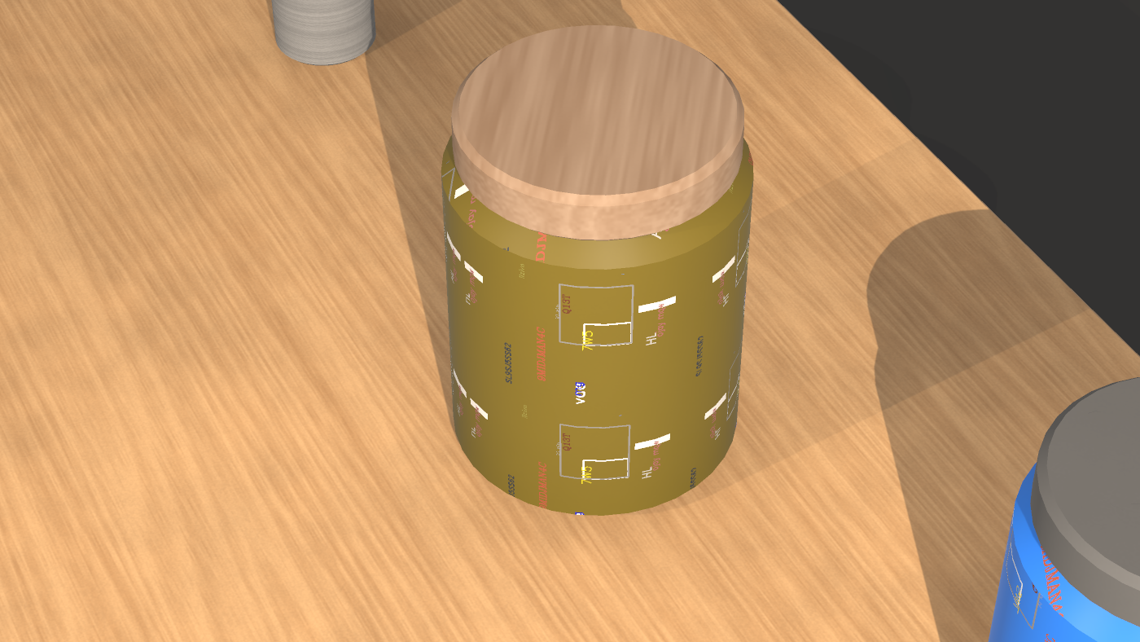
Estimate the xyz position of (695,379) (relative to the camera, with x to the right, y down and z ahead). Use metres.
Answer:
(0.034, 0.016, 0.626)

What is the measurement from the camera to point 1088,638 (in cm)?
51.5

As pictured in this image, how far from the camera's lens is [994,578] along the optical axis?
640 mm

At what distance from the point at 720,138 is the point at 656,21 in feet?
0.815

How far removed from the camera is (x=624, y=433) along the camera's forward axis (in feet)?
2.059

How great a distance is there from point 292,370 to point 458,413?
6.7 centimetres

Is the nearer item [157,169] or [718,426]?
[718,426]

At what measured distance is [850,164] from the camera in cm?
77.4

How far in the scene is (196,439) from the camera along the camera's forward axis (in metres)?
0.680

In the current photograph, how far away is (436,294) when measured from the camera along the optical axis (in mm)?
726

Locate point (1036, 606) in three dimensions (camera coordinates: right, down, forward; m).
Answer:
(0.107, 0.065, 0.527)

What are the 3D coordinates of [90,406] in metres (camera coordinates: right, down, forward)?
(-0.143, 0.026, 0.690)

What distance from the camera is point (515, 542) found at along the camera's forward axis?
0.650m

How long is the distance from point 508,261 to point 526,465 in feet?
0.241

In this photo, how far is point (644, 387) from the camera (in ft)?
2.027

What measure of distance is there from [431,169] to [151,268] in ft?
0.329

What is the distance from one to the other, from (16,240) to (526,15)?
0.205 m

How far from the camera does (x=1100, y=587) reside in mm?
508

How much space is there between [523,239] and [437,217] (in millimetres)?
167

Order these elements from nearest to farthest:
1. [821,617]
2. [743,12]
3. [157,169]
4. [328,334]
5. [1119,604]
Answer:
[1119,604]
[821,617]
[328,334]
[157,169]
[743,12]

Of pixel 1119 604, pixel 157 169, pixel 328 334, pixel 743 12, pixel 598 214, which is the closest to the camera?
pixel 1119 604

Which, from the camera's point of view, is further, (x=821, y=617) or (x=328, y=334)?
(x=328, y=334)

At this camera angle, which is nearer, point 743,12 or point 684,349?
point 684,349
